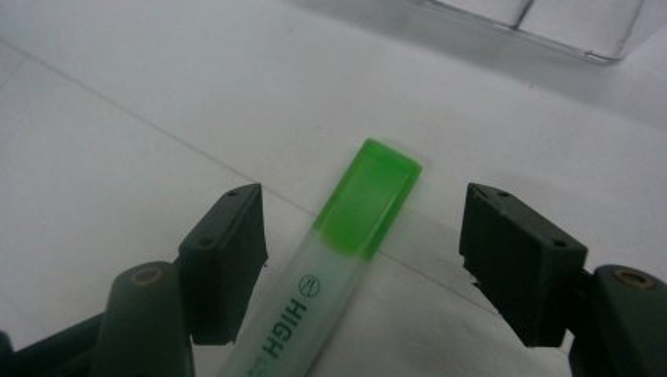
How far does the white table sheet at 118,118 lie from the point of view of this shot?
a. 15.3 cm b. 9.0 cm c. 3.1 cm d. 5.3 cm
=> a
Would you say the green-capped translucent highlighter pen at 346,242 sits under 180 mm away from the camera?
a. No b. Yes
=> b
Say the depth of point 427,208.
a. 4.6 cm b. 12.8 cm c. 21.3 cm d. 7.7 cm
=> b
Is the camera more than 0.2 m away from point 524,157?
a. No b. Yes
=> a
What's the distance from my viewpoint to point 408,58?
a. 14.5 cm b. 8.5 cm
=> a
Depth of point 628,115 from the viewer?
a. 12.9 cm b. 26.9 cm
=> a
